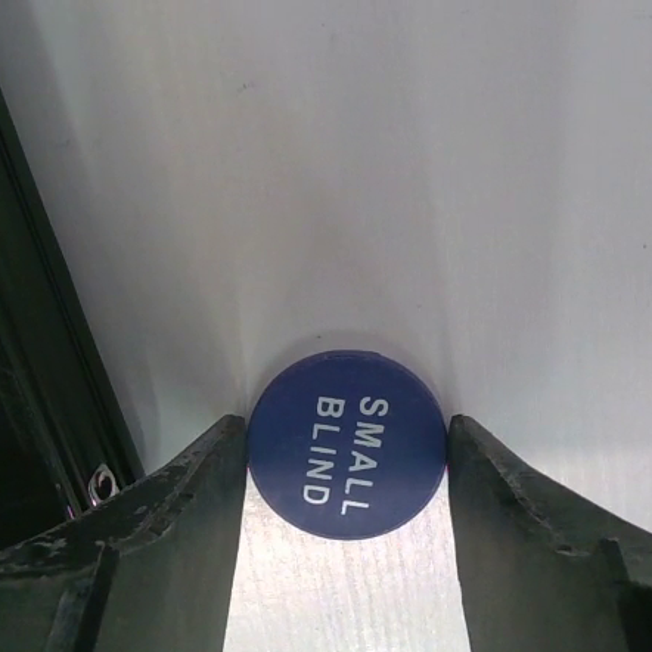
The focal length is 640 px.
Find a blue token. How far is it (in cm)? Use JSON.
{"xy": [347, 421], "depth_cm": 14.6}
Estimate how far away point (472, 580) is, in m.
0.121
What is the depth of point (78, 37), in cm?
12.8
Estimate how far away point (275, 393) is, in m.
0.144
